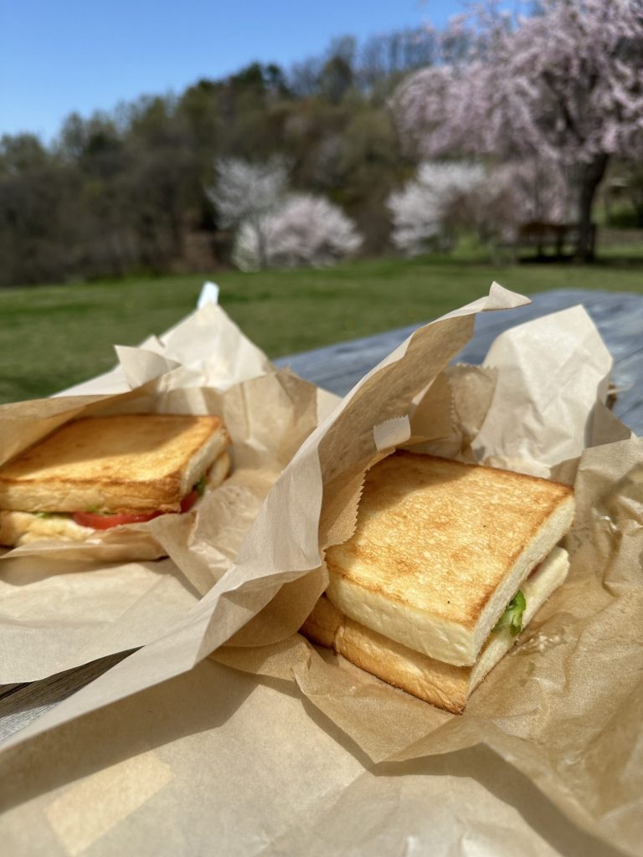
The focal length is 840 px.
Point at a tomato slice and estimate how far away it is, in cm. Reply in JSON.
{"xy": [127, 518], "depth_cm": 42.1}
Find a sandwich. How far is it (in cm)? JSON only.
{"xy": [440, 572], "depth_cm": 37.6}
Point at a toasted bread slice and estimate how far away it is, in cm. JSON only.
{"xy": [420, 666], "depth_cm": 37.3}
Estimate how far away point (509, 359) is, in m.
0.431
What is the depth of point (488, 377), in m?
0.426
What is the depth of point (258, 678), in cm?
37.2
